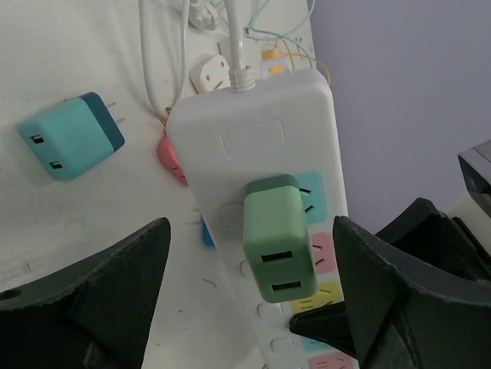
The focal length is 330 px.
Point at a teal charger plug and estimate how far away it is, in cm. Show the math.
Location: (73, 135)
Edges: (37, 157), (108, 114)
Size in the image = √((108 - 37)² + (157 - 114)²) = 83 px
Actual size ≈ 4.9 cm
Distance from the camera = focal length · actual size / size in the image = 330 · 4.9 / 83 = 19.5 cm
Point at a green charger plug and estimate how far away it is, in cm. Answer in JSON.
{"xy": [277, 242], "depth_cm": 13.1}
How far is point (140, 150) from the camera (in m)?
0.27
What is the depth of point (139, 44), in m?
0.28
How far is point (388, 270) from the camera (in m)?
0.09
